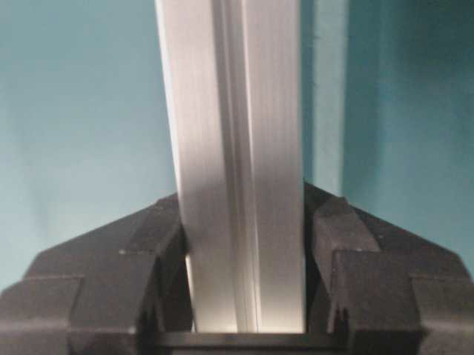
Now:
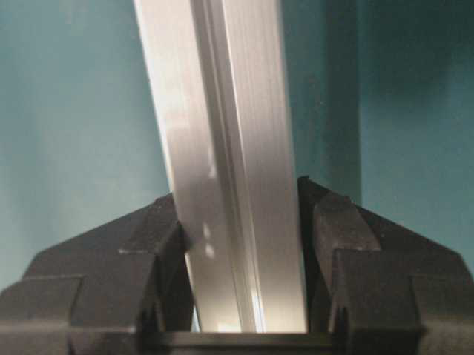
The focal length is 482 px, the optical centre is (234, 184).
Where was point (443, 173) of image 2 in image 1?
out of view
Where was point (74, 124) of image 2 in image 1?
hidden
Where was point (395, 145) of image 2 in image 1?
out of view
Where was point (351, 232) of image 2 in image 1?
on the gripper
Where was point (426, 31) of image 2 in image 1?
out of view
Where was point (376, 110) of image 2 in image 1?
out of view
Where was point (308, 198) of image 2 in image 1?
on the gripper
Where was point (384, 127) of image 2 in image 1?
out of view
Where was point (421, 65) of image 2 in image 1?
out of view
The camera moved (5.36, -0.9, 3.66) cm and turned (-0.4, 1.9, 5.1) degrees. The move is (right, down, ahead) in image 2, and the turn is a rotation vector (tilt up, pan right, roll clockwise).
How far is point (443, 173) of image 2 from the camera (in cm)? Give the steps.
In image 1: out of view, so can't triangulate
Estimated depth ≈ 19.4 cm
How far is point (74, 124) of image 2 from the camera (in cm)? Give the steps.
In image 1: hidden, so can't triangulate
Estimated depth ≈ 19.1 cm
